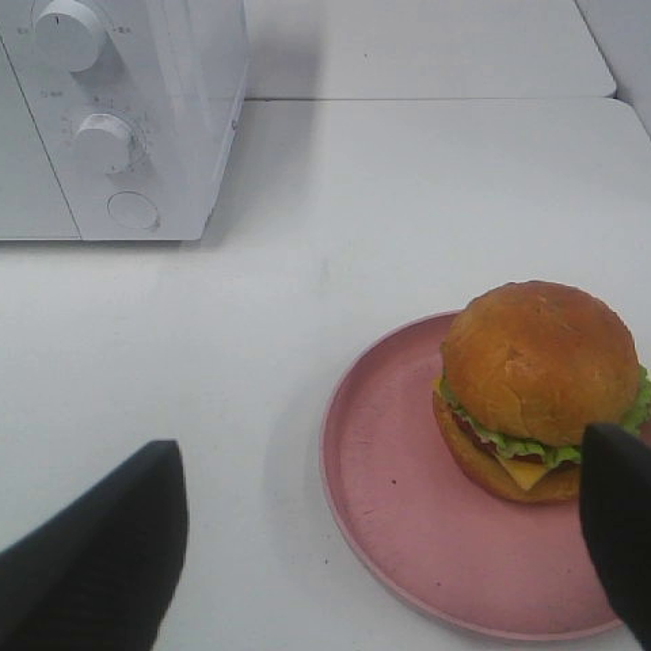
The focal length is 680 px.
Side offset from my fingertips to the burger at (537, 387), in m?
0.079 m right

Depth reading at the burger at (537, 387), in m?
0.333 m

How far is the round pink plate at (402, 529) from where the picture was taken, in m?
0.372 m

